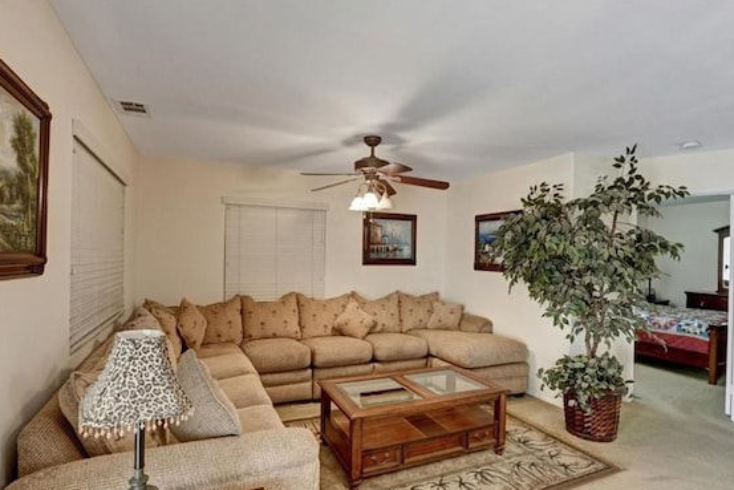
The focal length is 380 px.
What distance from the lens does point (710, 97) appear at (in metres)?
2.49

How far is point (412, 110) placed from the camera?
279 centimetres

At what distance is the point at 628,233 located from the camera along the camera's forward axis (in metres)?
3.09

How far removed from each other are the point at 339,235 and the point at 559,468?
3418 mm

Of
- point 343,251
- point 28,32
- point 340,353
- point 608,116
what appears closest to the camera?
point 28,32

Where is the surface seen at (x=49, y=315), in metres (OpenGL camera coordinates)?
(-1.42, -0.32, -1.70)

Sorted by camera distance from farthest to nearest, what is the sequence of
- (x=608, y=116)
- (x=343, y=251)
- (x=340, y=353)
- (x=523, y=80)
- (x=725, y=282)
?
(x=725, y=282)
(x=343, y=251)
(x=340, y=353)
(x=608, y=116)
(x=523, y=80)

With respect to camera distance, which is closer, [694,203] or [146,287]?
[146,287]

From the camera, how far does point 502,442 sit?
9.03 ft

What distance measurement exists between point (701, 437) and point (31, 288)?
4585mm

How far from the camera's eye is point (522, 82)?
2334 millimetres

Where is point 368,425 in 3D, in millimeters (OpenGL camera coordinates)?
(10, -1327, -2751)

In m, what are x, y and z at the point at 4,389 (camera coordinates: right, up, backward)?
(-1.26, -0.50, -1.31)

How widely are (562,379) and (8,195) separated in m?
3.60

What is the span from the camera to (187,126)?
10.6 feet

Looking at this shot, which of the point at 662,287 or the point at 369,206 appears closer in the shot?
the point at 369,206

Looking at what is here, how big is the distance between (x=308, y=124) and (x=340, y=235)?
213 cm

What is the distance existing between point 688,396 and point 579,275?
2434 mm

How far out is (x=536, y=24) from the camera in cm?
176

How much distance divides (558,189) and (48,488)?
378 centimetres

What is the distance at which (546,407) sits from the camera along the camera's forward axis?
12.3 feet

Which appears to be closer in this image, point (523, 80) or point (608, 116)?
point (523, 80)

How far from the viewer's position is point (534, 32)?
1.82m
